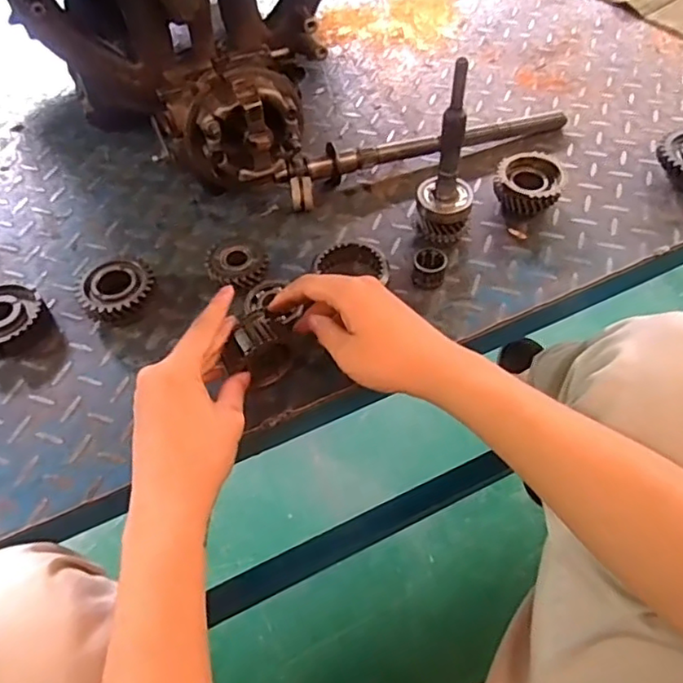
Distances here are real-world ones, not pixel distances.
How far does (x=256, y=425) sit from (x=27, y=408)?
18.6 centimetres

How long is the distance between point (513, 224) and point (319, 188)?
20.0cm

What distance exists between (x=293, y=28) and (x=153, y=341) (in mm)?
354

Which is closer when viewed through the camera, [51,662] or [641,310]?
[51,662]

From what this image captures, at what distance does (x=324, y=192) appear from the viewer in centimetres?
62.4

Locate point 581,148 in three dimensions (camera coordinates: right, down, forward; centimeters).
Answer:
(26.3, -21.1, 65.9)

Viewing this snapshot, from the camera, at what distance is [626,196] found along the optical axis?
609mm

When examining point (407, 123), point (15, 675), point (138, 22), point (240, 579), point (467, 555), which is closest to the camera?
point (15, 675)

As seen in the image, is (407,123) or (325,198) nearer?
(325,198)

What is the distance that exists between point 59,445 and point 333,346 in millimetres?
226

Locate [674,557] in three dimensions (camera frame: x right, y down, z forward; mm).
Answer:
(185, 120, 337)

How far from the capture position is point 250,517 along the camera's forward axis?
3.819 ft

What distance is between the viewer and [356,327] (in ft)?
1.39

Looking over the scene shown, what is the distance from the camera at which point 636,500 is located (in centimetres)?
35.0

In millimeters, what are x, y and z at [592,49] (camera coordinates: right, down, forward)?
(317, -370, 759)

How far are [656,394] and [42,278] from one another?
0.53 metres

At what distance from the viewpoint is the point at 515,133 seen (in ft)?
2.18

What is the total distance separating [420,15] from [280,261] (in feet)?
1.58

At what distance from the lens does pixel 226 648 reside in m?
0.98

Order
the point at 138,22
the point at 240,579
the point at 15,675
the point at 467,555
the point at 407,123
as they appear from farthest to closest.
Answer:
the point at 467,555, the point at 240,579, the point at 407,123, the point at 138,22, the point at 15,675

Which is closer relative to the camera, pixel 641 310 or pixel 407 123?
pixel 407 123

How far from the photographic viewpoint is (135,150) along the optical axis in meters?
0.68

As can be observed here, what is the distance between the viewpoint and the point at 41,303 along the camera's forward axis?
1.735 feet
